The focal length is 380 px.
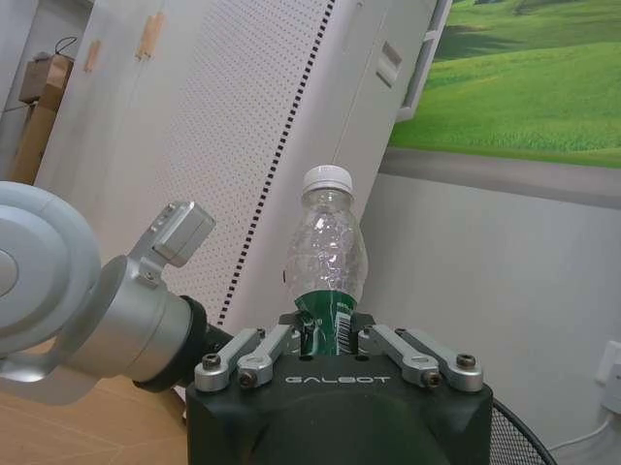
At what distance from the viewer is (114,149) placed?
1.385 meters

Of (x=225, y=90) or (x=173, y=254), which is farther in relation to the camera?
(x=225, y=90)

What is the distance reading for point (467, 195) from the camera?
0.970m

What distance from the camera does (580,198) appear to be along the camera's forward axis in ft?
2.617

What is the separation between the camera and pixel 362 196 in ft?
2.829

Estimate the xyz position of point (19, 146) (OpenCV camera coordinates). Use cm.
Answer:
(-162.8, -51.3, 214.9)

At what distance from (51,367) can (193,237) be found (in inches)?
4.65

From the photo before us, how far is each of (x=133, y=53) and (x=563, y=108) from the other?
4.823 ft

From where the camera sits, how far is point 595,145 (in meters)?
0.801

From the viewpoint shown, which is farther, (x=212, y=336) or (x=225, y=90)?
(x=225, y=90)

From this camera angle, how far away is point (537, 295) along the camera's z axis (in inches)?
31.99

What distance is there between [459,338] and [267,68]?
75.7 centimetres

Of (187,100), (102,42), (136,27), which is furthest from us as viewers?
(102,42)

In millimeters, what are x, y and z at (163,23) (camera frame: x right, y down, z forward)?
(-500, -756, 1332)

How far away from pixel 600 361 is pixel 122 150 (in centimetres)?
145.8

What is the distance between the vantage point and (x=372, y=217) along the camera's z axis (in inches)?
45.58

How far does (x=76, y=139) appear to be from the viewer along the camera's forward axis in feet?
5.739

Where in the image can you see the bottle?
[328, 255]
